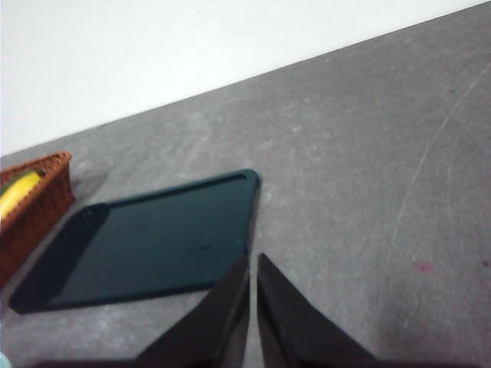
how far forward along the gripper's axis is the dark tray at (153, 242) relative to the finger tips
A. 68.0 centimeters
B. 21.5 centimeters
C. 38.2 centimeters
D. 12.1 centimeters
B
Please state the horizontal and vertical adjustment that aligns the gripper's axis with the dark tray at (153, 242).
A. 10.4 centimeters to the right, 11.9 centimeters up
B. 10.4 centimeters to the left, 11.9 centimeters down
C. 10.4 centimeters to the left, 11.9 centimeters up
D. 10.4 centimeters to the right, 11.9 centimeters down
B
